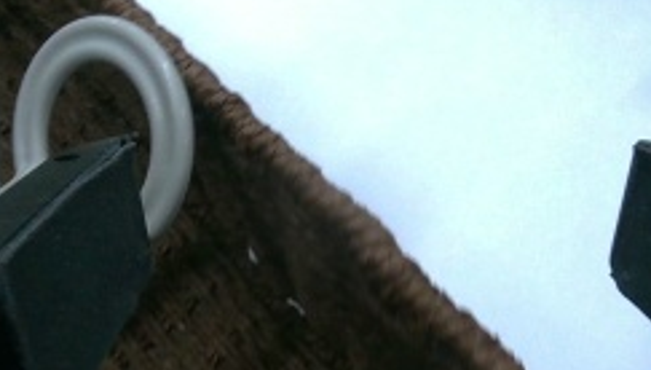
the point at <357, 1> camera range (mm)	327
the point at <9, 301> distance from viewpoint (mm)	67
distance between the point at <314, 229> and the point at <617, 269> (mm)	68
